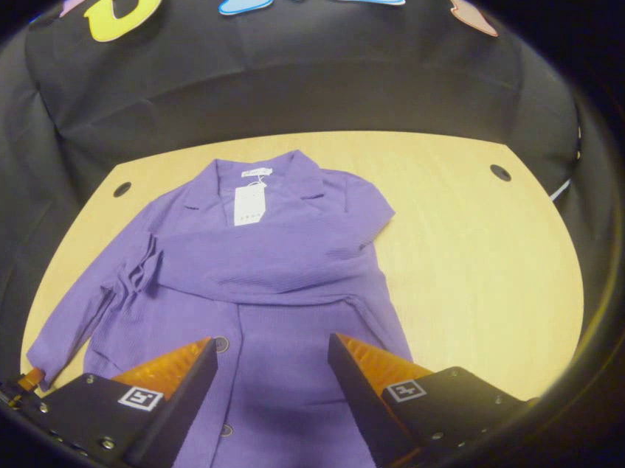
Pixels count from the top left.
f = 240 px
From the viewpoint of this shot, is the point at x=436, y=295 under 0.32 m away? Return a boolean. True
distance camera the point at x=429, y=284
Use m. No need to be exact. Tell me briefly. Close to 0.26 m.
How far away does the point at x=180, y=169 sit from the point where this was shot (m)? No need to be exact. Tell me briefly. Approximately 0.48 m.
Is the point at x=218, y=397 nearer the camera than the point at x=162, y=119 is? Return a boolean. True
